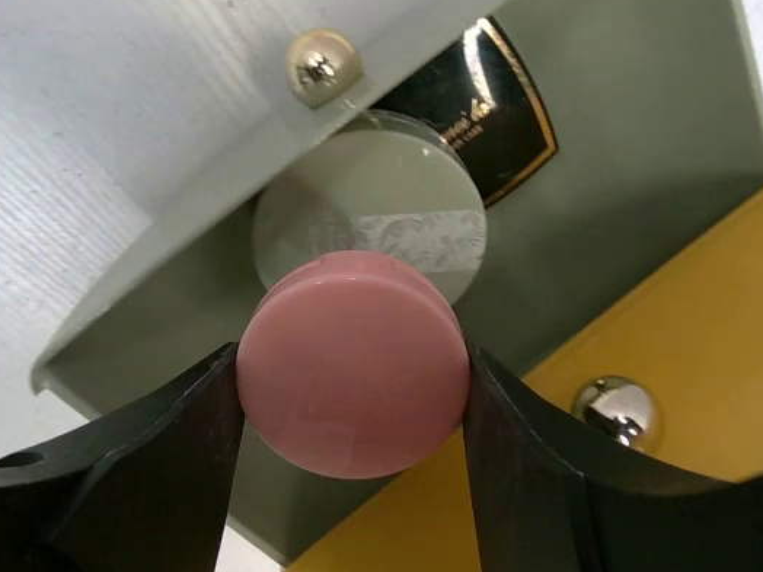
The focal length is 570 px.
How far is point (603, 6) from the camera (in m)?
0.18
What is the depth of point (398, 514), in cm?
17.1
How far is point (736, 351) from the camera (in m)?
0.15
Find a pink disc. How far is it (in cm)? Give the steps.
Location: (354, 360)
Endpoints: (238, 364), (468, 364)
Span in the image = 468 - 238 = 230 px
Physical span ≈ 5.2 cm
Distance from the camera = focal length * physical span / span in the image = 570 * 5.2 / 230 = 12.9 cm
